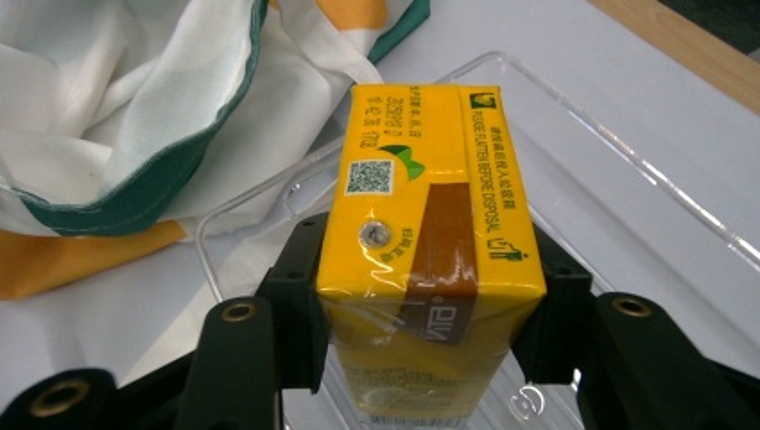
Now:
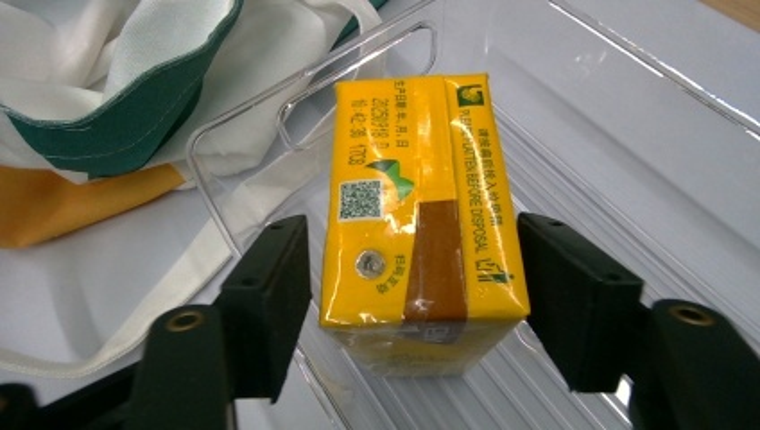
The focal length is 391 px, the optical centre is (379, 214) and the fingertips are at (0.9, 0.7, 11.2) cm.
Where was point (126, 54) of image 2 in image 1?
[136, 123]
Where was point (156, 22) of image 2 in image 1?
[166, 91]
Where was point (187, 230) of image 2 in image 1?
[189, 284]
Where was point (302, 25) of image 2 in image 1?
[308, 88]
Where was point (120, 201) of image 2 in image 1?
[122, 252]
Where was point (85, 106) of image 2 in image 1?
[90, 161]
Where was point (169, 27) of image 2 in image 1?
[178, 95]
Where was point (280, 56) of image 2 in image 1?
[286, 118]
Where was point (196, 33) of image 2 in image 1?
[205, 99]
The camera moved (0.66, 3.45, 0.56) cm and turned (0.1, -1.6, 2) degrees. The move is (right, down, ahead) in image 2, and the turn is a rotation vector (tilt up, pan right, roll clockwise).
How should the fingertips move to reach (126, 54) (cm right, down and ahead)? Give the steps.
Same point in image 1: (136, 123)
Lens distortion: small
Corrected for the turn = (136, 123) rotated by (-0.1, 1.6, -2) degrees = (148, 133)
Disparity in y = 133 - 54 = 79 px
Pixels from centre = 133 - 214 = -81 px
Depth = (focal length × move down - pixels from centre × move ahead) / disparity = (391 × 3.45 - (-81) × 0.56) / 79 = (1348.95 - (-45.36)) / 79 = 1394.31 / 79 = 17.6 cm
Right of the camera ≈ -11.5 cm
Down from the camera ≈ -7.3 cm
Offset = (right, down, depth) - fingertips = (-11.5, -7.3, 17.6) - (0.9, 0.7, 11.2) = (-12.4, -8.0, 6.4) cm
Between the fingers? no
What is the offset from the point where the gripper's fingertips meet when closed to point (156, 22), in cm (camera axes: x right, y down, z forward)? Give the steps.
Same point in image 1: (166, 91)
Lens distortion: small
Corrected for the turn = (166, 91) rotated by (-0.1, 1.6, -2) degrees = (176, 101)
Disparity in y = 101 - 22 = 79 px
Pixels from centre = 101 - 214 = -113 px
Depth = (focal length × move down - pixels from centre × move ahead) / disparity = (391 × 3.45 - (-113) × 0.56) / 79 = (1348.95 - (-63.28)) / 79 = 1412.23 / 79 = 17.9 cm
Right of the camera ≈ -10.3 cm
Down from the camera ≈ -8.9 cm
Offset = (right, down, depth) - fingertips = (-10.3, -8.9, 17.9) - (0.9, 0.7, 11.2) = (-11.2, -9.6, 6.7) cm
Between the fingers? no
